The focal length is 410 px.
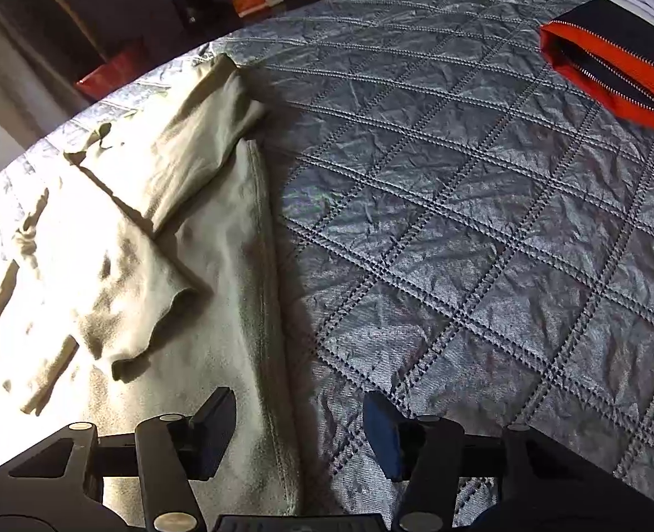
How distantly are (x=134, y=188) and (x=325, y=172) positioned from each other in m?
0.152

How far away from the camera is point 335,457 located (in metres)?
0.152

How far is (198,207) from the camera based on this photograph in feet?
0.864

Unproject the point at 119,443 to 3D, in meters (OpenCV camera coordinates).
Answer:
(-0.047, 0.039, 0.078)

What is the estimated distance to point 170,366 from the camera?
7.78 inches

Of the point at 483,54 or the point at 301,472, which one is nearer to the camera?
the point at 301,472

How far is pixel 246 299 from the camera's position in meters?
0.200

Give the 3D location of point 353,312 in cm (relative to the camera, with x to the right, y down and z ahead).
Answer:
(1.2, 2.1, 18.8)

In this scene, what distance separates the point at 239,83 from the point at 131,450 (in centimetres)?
32.6

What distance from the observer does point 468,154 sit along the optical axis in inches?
8.70

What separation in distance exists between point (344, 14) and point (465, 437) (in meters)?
0.419

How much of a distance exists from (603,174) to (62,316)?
342 millimetres

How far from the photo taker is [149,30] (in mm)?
999

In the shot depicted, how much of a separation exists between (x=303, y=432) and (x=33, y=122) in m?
1.340

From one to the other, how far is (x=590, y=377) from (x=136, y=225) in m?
0.272

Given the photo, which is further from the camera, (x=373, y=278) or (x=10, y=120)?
(x=10, y=120)

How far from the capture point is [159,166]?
297 millimetres

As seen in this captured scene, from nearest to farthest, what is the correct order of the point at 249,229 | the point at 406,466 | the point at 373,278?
the point at 406,466 < the point at 373,278 < the point at 249,229

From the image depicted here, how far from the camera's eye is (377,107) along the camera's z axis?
0.271 m

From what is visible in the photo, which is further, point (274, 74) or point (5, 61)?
point (5, 61)

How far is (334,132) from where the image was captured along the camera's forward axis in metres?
0.271

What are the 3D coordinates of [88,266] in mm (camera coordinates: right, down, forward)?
(-162, -3, 249)

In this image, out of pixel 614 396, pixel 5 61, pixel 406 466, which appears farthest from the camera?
pixel 5 61
